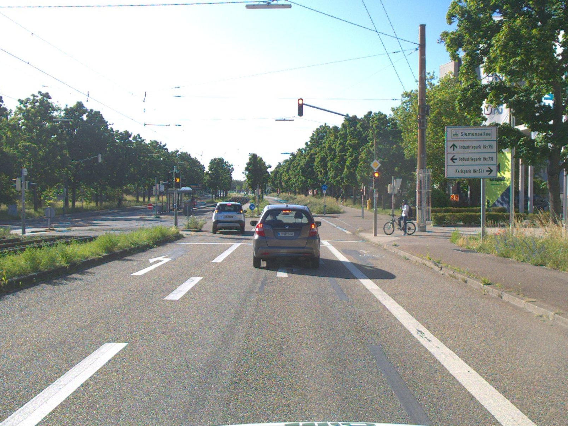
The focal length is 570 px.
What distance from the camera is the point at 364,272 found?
13367 mm

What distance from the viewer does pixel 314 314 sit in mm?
8048

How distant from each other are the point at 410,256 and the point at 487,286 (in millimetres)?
6657

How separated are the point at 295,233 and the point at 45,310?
677cm

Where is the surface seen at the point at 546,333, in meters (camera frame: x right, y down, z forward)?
(3.27, 1.43, 7.06)

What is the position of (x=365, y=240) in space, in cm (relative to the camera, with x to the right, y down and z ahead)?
(388, 123, 2709)

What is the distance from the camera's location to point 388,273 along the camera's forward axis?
13337mm

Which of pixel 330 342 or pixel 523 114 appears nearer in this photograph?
pixel 330 342

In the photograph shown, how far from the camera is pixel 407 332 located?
23.0 feet

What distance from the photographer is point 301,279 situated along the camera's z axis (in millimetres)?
11858

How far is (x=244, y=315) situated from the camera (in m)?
8.02

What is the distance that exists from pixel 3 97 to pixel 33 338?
5626cm

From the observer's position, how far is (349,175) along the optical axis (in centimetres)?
7653

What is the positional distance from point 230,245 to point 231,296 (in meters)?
12.2

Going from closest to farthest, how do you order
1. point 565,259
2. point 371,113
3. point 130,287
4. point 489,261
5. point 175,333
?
point 175,333 → point 130,287 → point 565,259 → point 489,261 → point 371,113

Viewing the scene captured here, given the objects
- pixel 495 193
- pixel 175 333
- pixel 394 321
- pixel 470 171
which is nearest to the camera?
pixel 175 333

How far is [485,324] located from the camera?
7.66 meters

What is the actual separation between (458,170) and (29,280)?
1510cm

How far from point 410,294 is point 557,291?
257cm

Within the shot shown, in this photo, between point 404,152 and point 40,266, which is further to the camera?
point 404,152

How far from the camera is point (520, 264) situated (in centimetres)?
1462

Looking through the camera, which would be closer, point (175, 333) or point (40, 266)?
point (175, 333)

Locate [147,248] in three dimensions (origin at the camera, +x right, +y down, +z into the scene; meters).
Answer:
(-4.63, 1.15, 19.61)
